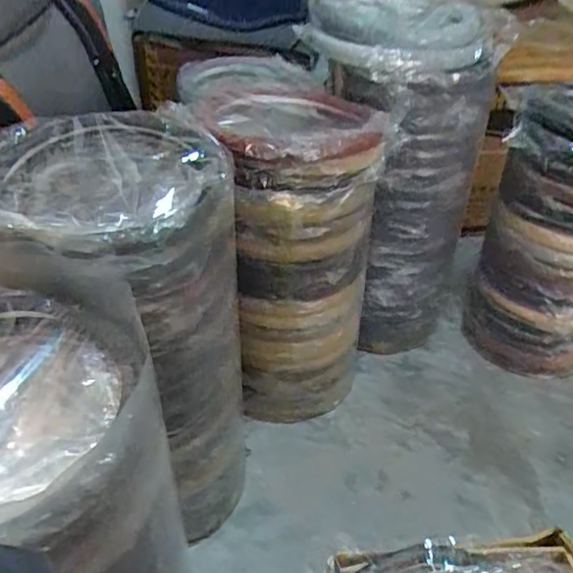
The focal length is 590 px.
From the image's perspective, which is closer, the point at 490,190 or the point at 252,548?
the point at 252,548

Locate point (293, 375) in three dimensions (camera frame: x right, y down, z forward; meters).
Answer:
(0.018, 0.211, 1.392)

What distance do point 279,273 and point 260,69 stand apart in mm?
767

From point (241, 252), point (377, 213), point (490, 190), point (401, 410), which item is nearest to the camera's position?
point (241, 252)

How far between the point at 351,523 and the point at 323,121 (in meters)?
0.885

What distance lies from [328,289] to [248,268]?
17.7cm

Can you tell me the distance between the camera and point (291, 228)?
3.703 ft

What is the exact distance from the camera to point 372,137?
3.579ft

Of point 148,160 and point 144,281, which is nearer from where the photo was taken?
point 144,281

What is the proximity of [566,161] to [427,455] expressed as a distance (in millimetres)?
739

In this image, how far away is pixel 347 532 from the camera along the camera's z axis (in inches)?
51.32

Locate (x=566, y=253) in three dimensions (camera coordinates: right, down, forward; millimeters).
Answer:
(655, -77, 1369)

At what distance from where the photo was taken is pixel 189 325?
0.893m

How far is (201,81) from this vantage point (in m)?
1.632

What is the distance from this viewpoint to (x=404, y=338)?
1.632 meters

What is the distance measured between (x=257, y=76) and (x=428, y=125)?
2.108 ft

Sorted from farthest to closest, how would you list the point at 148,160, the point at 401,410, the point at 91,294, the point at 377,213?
the point at 401,410
the point at 377,213
the point at 148,160
the point at 91,294

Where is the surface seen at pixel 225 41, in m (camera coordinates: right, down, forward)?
(-0.203, -0.812, 1.940)

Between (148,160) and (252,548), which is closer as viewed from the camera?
(148,160)

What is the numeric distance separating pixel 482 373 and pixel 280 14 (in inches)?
48.58

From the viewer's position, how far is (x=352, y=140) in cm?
106.4

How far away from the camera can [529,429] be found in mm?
1449

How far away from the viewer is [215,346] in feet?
3.253
